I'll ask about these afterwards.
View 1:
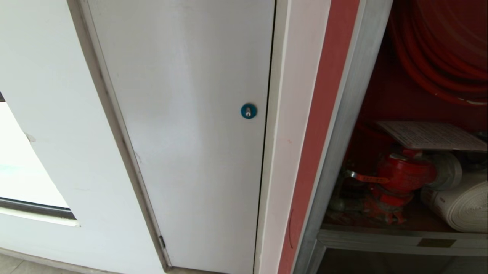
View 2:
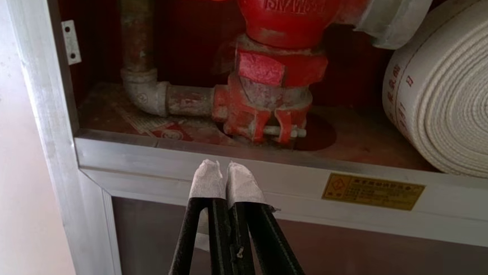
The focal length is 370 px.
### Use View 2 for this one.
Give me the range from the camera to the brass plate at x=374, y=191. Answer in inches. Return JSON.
{"answer_in": 14.6}

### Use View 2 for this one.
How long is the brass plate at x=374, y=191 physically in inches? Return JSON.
{"answer_in": 3.7}

